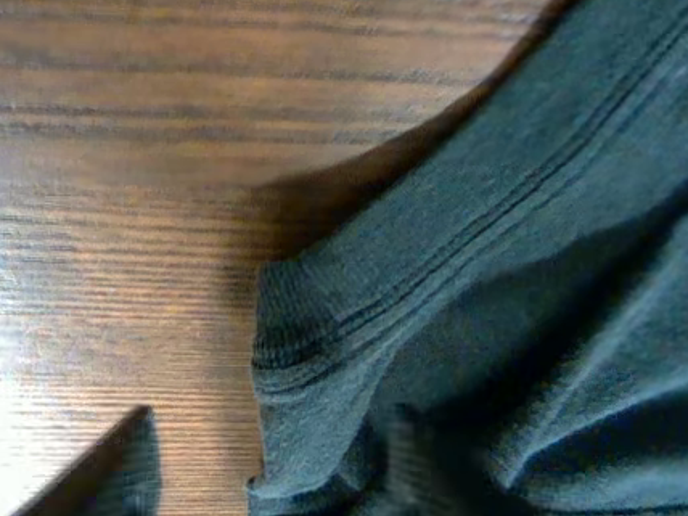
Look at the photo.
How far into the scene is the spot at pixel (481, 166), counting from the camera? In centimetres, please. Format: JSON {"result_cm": 10.4}
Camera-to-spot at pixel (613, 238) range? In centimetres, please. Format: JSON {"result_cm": 12.0}
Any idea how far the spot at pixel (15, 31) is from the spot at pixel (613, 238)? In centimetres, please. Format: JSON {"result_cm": 12.3}
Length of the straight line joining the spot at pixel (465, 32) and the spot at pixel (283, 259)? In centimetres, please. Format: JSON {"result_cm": 5.4}
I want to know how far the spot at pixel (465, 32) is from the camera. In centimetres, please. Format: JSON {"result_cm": 9.3}
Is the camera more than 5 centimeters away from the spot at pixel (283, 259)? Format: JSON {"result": true}
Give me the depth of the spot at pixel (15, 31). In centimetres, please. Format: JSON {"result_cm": 7.8}
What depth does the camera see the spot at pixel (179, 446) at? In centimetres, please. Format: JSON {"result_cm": 12.7}
